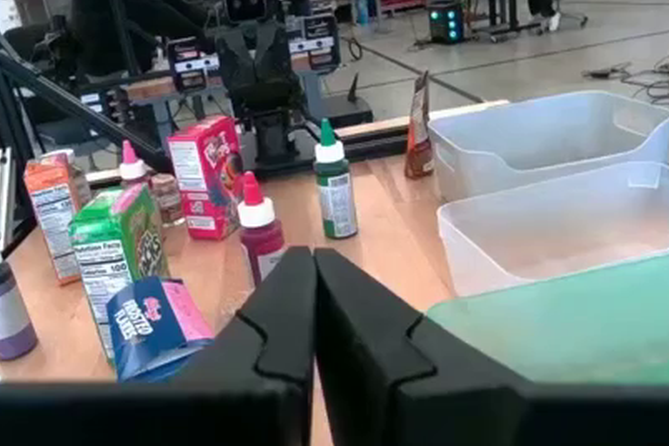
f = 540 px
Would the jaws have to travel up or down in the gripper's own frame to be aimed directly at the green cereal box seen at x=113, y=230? down
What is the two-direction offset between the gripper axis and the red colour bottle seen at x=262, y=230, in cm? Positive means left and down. (1.4, 12.5)
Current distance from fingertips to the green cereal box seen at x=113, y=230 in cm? 28.6
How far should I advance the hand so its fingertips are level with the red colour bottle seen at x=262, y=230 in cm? 27.6
